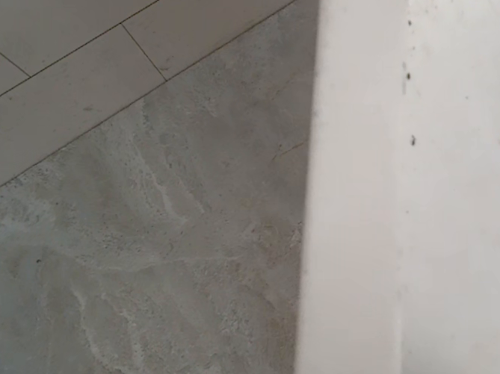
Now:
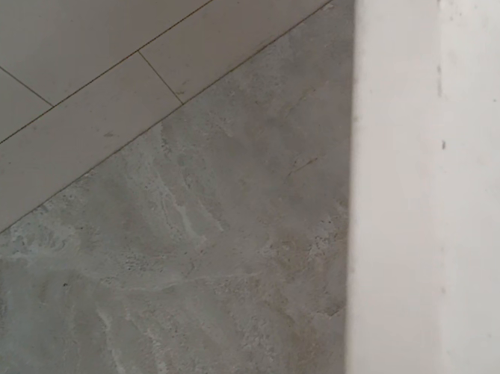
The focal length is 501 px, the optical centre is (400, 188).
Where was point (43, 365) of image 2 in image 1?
[14, 342]
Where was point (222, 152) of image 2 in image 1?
[205, 132]
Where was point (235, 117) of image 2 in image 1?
[220, 97]
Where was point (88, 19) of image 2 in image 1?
out of view
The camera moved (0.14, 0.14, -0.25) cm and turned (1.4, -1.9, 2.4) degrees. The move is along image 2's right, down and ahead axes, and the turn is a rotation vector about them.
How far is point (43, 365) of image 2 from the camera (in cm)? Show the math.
Match in image 1: (14, 342)
Lens distortion: small, but non-square pixels can throw off triangulation
Depth: about 32.8 cm
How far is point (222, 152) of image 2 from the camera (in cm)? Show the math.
Match in image 1: (205, 132)
Lens distortion: small
Without the rotation = (205, 132) rotated by (-1.4, 1.9, -2.4) degrees = (222, 153)
Shift in y = 153 - 152 = 1 px, too small to triangulate
Depth: about 36.6 cm
